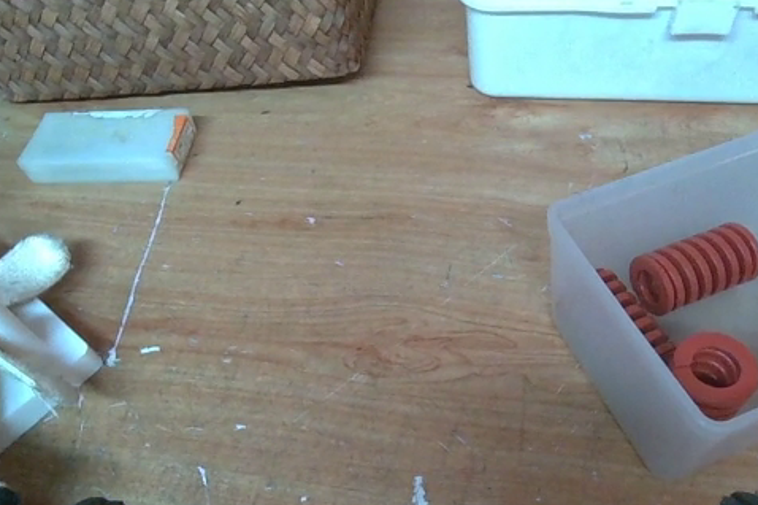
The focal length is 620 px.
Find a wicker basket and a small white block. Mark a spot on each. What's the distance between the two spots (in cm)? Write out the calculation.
Wicker basket: at (151, 15), depth ≈ 37.0 cm
Small white block: at (103, 145), depth ≈ 37.3 cm
Difference across the image ≈ 8.4 cm
Depth difference = 37.3 - 37.0 = 0.3 cm
Total distance = √(difference across the image² + depth difference²) = √(8.4² + 0.3²) = 8.4 cm
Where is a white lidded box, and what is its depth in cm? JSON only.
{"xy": [690, 30], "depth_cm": 33.6}
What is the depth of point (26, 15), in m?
0.373
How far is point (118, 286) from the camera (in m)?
0.332
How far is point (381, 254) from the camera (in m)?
0.332
